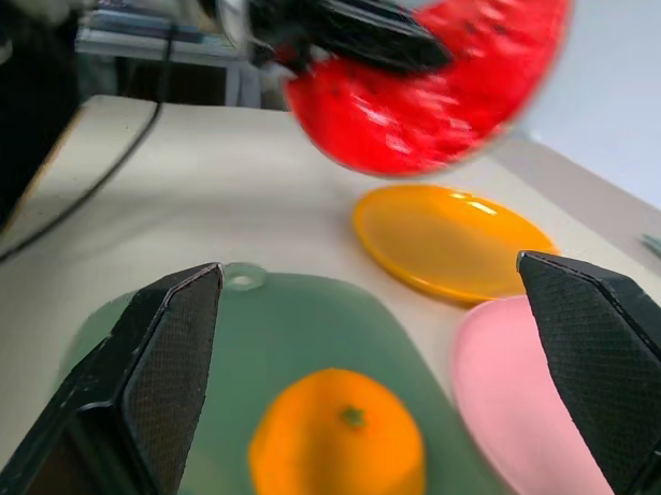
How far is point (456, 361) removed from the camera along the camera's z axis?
0.286 metres

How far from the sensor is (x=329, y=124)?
26.5cm

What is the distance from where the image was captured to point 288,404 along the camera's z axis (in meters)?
0.188

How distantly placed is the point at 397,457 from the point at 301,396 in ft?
0.157

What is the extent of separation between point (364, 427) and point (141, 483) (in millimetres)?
130

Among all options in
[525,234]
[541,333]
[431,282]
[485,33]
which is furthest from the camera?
[525,234]

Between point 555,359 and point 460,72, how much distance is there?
195mm

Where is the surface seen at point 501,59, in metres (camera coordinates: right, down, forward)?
(0.092, -0.102, 0.228)

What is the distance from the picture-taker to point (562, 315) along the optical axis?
0.083 meters

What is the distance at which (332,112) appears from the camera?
26.1 centimetres

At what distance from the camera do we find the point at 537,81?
219mm

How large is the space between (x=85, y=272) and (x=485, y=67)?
30.5 cm

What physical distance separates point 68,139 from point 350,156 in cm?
43.7

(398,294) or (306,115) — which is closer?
(306,115)

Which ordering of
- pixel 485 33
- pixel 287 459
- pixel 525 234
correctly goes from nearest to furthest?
pixel 287 459, pixel 485 33, pixel 525 234

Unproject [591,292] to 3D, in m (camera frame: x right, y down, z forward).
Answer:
(0.046, 0.008, 0.075)

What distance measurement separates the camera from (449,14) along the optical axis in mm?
236

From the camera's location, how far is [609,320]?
70 mm

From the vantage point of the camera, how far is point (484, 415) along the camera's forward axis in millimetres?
253

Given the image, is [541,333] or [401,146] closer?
[541,333]

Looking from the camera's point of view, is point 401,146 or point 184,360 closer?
point 184,360

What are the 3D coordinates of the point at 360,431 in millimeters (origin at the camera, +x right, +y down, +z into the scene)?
(13, 77, 177)

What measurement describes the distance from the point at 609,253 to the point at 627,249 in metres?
0.037
